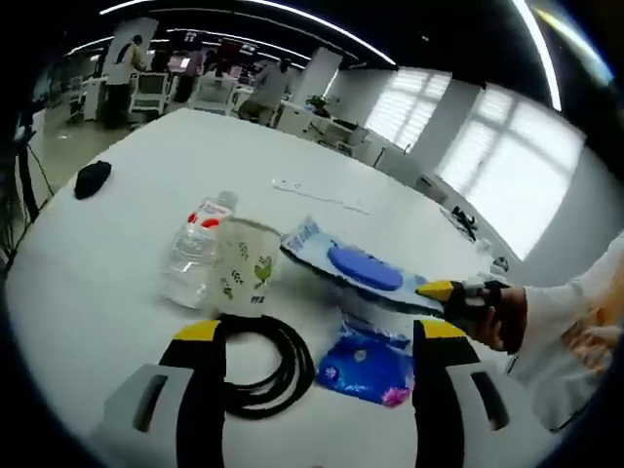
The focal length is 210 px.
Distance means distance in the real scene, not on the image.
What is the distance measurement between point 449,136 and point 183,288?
3.336 meters

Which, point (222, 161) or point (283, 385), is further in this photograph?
point (222, 161)

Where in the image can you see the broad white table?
(107,253)

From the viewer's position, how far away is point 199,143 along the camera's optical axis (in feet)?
1.491

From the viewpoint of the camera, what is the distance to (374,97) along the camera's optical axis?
403.7 centimetres

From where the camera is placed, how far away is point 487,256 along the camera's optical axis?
3.760ft

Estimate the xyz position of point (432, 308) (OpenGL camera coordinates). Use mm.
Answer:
(136, -91, -209)

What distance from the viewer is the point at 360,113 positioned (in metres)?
4.456

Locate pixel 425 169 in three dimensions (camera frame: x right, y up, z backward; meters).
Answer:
(1.620, 0.971, -2.738)

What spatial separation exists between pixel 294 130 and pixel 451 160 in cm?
238.5

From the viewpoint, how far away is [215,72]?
5.213 feet

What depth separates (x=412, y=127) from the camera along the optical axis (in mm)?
3032

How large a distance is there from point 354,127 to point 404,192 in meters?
2.644

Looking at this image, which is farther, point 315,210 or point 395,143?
point 395,143

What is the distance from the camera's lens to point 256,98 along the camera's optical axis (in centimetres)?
216.1

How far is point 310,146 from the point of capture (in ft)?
2.907

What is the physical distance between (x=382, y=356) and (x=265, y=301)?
0.156m

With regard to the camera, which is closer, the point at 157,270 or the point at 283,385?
the point at 283,385
